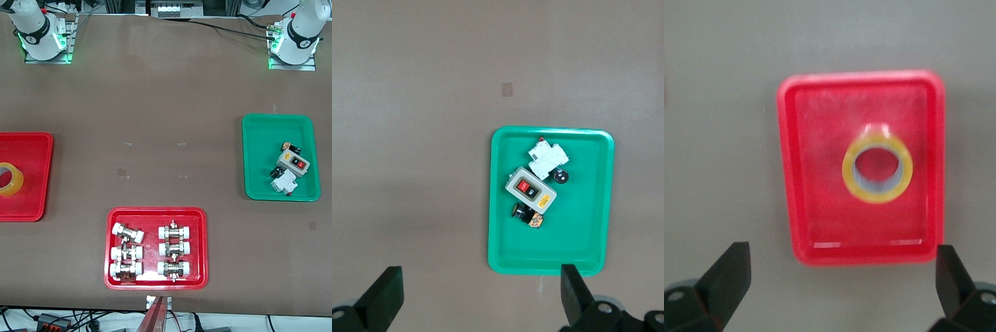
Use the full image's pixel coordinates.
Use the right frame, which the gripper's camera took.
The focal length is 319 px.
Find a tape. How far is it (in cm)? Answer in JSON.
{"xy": [877, 172], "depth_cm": 55.2}
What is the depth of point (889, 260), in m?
0.56
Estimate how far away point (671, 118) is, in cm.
53.8
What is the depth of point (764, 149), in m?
0.55
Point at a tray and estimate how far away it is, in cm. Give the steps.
Pixel: (815, 183)
Endpoints: (860, 73), (868, 264)
Size in the image = sqrt((868 - 860)^2 + (264 - 73)^2) = 191 px
True size ≈ 33.0 cm
Depth = focal length * true size / size in the image = 319 * 33.0 / 191 = 55.1 cm
